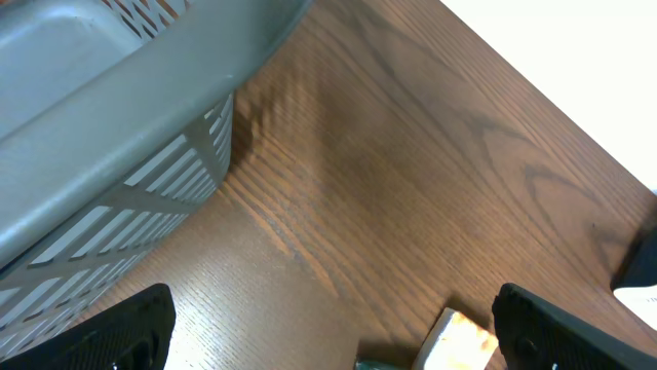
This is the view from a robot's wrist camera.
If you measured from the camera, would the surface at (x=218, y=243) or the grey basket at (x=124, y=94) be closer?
The grey basket at (x=124, y=94)
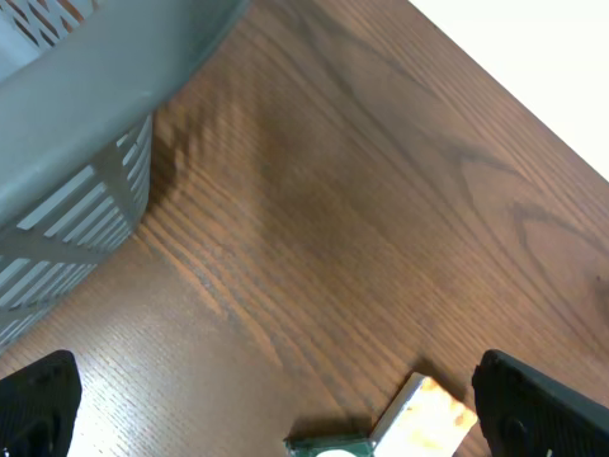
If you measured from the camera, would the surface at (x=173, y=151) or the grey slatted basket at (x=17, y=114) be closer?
The grey slatted basket at (x=17, y=114)
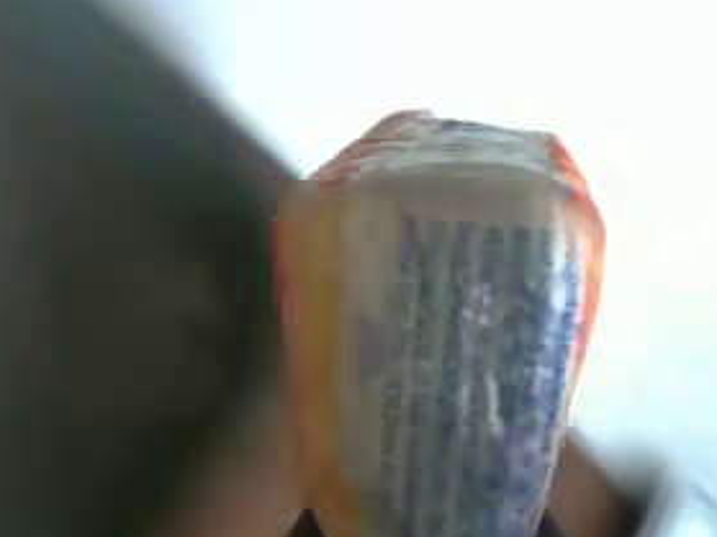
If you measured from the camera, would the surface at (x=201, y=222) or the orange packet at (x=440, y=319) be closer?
The orange packet at (x=440, y=319)
